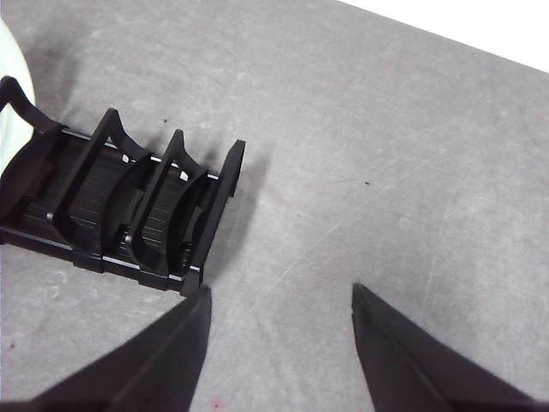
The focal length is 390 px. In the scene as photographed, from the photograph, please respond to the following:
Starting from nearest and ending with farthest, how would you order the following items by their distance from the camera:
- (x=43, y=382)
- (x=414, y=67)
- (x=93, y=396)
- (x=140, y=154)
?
(x=93, y=396) → (x=43, y=382) → (x=140, y=154) → (x=414, y=67)

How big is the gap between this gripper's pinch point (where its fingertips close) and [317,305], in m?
0.234

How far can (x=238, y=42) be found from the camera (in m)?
0.473

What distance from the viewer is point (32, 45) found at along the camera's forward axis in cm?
40.9

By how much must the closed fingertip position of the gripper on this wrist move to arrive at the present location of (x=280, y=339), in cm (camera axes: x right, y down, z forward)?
(-0.1, 8.4, 20.5)

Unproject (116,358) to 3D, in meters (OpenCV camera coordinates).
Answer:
(-0.034, 0.032, 0.080)

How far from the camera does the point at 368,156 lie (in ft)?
1.427

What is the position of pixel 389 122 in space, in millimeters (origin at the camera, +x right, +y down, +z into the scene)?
(129, -99, 465)

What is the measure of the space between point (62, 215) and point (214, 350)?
154 mm

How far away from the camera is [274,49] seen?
0.481 m

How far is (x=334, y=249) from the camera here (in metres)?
0.375

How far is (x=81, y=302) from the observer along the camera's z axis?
310mm

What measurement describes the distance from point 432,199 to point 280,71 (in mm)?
231

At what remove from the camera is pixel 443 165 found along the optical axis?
1.478ft

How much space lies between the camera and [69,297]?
31.0 cm

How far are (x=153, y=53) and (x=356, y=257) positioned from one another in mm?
316

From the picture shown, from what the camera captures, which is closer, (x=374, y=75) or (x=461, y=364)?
(x=461, y=364)

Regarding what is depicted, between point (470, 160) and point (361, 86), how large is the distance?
15.9 cm

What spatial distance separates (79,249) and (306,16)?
1.339 ft

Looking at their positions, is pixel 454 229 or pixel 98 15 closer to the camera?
pixel 454 229

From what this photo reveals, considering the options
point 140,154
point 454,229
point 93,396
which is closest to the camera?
point 93,396

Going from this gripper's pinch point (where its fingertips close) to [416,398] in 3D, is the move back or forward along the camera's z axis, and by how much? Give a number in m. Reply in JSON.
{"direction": "back", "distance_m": 0.047}

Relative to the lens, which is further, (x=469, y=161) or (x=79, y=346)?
(x=469, y=161)

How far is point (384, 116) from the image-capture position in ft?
1.535

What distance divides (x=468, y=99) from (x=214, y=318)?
0.425 metres

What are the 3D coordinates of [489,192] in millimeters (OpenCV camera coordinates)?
(238, -14, 445)

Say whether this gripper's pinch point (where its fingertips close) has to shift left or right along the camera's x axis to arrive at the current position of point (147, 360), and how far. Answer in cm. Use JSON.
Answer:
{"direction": "left", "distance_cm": 2.8}
